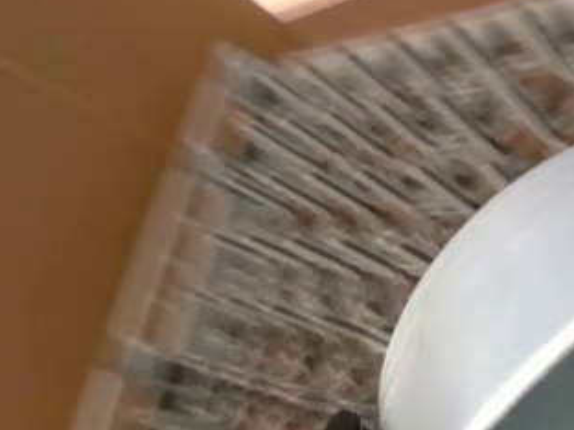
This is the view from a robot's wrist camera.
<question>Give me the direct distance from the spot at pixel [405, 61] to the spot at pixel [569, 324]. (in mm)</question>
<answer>474</answer>
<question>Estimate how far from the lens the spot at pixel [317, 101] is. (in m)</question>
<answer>0.587</answer>
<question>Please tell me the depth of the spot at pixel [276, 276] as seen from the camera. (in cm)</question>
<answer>55.4</answer>
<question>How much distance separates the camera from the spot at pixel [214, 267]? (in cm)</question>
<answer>58.9</answer>
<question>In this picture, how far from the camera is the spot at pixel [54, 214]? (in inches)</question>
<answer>24.0</answer>
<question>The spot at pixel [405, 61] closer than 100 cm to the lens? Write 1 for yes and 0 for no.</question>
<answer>1</answer>
